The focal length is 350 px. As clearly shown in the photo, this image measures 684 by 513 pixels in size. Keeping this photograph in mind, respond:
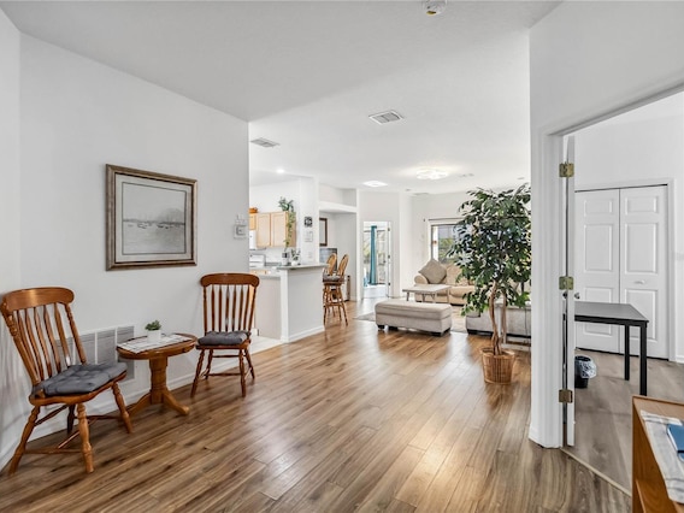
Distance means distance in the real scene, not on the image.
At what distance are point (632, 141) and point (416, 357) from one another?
139 inches

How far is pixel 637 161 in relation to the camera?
163 inches

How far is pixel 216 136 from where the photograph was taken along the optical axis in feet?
12.1

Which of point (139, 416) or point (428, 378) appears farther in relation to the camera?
point (428, 378)

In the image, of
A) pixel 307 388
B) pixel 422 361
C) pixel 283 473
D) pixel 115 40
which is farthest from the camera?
pixel 422 361

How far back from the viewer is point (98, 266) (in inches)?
106

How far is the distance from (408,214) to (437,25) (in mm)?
7494

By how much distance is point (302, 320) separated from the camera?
5181 millimetres

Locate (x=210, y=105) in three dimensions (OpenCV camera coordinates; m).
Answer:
(-1.36, -1.56, 3.56)

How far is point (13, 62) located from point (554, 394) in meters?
4.13

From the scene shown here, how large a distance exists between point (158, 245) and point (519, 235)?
3.31 metres

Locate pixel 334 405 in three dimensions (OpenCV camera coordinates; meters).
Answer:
(-0.07, 1.24, 2.92)

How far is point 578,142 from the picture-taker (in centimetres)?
440

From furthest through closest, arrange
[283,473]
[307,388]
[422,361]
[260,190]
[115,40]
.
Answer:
1. [260,190]
2. [422,361]
3. [307,388]
4. [115,40]
5. [283,473]

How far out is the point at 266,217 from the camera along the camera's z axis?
745 cm

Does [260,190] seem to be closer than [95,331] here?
No

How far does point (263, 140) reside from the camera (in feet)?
15.5

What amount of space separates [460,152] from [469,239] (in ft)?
8.03

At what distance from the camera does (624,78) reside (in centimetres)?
178

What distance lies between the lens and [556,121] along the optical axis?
218cm

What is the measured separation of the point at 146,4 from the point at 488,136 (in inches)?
161

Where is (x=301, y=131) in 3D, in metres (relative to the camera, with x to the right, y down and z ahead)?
(-0.52, -1.59, 4.45)

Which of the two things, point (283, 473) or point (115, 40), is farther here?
point (115, 40)
